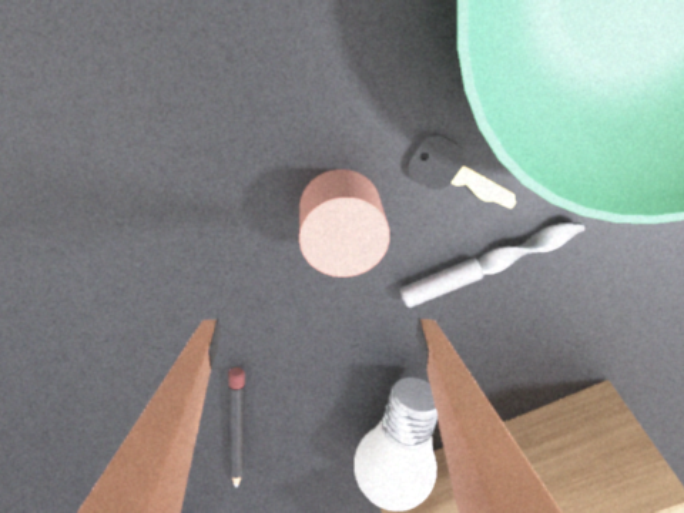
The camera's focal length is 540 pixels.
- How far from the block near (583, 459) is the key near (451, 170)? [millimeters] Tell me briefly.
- ~163 mm
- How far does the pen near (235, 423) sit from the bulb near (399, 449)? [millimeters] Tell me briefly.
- Close to 90 mm.
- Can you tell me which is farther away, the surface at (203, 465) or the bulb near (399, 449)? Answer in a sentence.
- I'd go with the surface at (203, 465).
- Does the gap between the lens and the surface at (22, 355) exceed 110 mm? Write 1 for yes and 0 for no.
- 1
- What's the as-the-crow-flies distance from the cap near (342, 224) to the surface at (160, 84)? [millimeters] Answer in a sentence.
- The distance is about 90 mm.
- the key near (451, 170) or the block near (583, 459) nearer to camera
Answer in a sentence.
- The key is the nearer one.
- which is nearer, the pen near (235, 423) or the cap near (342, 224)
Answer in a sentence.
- The cap is nearer the lens.
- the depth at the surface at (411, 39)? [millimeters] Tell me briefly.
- Close to 205 mm.
